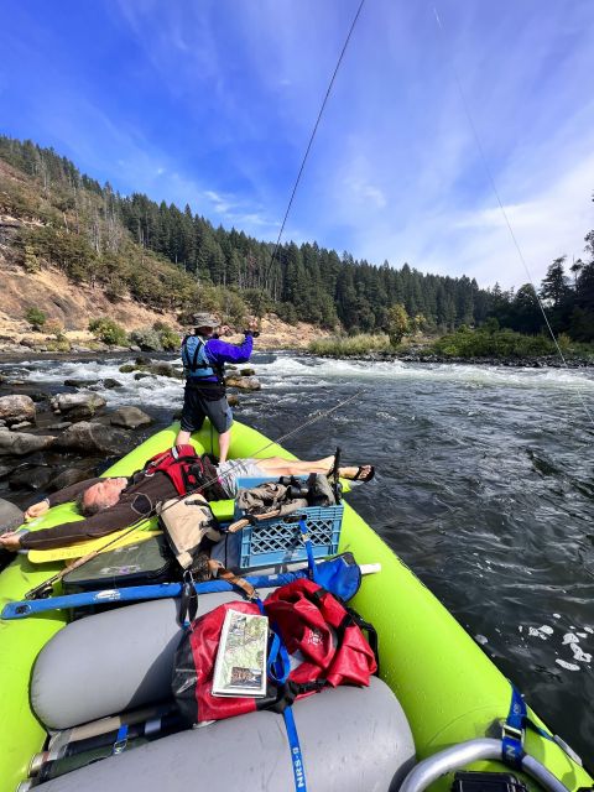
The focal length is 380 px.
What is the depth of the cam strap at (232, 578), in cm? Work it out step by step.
Edges: (207, 563), (257, 597)
Real span ~ 37.2 cm
Span in the image = sqrt((257 - 207)**2 + (597 - 563)**2) = 60 px
Depth = focal length * real span / span in the image = 380 * 37.2 / 60 = 235.6 cm
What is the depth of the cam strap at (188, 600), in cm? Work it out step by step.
Edges: (189, 570), (184, 630)
Real span ~ 32.3 cm
Span in the image = sqrt((189 - 184)**2 + (630 - 570)**2) = 60 px
Depth = focal length * real span / span in the image = 380 * 32.3 / 60 = 204.6 cm
